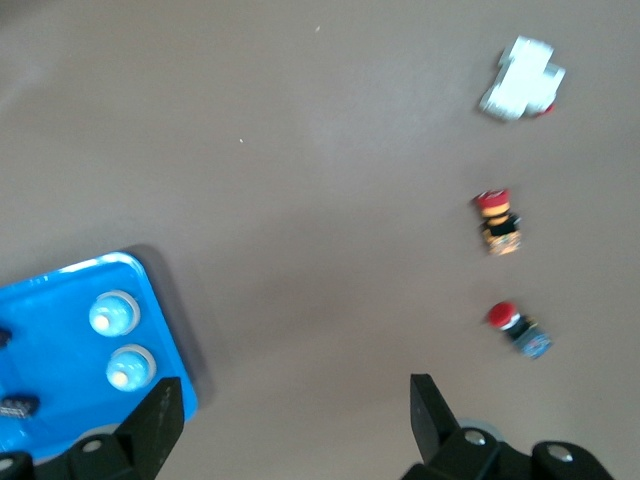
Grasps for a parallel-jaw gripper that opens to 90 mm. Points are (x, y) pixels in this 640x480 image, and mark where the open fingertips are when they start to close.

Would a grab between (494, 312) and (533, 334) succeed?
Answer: No

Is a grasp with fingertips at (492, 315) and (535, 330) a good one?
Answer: No

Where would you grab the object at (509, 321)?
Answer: [[500, 341], [533, 311]]

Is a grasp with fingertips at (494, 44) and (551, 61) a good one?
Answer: Yes

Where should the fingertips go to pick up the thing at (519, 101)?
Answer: [[494, 57], [539, 116]]

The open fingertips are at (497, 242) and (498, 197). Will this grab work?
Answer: No

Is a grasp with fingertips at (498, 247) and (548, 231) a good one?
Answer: No

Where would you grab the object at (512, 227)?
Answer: [[475, 227], [521, 213]]

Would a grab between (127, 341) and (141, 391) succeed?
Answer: Yes

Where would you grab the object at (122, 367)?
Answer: [[118, 344], [147, 388]]

